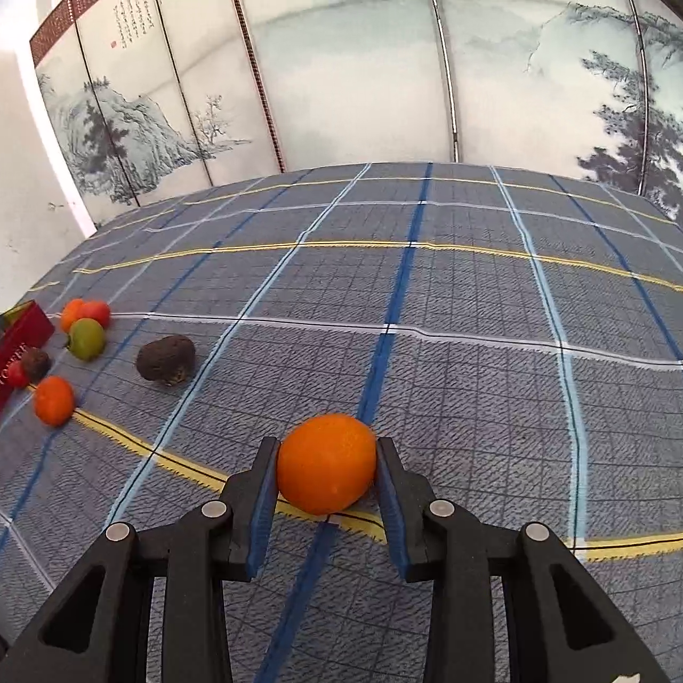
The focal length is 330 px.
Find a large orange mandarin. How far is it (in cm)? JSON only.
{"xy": [327, 458], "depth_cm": 10.2}
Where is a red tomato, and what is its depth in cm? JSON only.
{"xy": [93, 309], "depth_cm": 25.9}
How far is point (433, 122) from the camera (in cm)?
62.6
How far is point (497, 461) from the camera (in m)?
0.123
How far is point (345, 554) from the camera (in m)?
0.109
